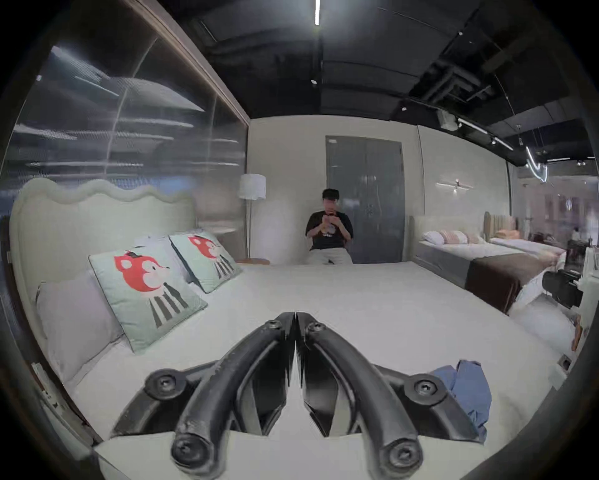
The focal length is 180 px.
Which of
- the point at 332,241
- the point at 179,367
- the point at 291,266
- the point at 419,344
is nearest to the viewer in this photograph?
the point at 179,367

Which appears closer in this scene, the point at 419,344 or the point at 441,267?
the point at 419,344

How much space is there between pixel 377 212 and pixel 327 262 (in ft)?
5.787

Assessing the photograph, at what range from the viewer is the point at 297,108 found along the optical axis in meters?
2.716

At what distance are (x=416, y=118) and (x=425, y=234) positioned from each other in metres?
2.386

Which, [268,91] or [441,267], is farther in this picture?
[268,91]

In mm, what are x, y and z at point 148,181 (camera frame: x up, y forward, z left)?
(407, 890, 1050)

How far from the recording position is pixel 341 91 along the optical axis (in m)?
1.974

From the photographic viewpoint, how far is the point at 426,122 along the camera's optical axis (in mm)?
2523

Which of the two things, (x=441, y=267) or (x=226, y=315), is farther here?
(x=441, y=267)

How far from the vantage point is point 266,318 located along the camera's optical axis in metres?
0.665

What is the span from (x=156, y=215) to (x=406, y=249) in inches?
141.00

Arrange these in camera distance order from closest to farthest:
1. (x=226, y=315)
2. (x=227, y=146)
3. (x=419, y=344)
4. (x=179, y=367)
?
(x=179, y=367), (x=419, y=344), (x=226, y=315), (x=227, y=146)

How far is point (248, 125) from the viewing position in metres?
2.804

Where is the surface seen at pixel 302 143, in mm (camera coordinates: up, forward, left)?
(1677, 2799, -49)

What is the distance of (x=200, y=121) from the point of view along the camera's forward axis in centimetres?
142.4

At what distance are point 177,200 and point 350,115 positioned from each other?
3082 mm

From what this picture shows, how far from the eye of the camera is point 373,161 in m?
2.757

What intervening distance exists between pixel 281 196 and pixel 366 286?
2.302 meters

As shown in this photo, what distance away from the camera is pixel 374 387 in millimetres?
47

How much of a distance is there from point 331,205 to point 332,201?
46 mm

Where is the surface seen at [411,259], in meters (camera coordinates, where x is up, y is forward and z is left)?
(-0.353, 2.780, -2.007)

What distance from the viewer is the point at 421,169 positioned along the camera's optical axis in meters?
2.685
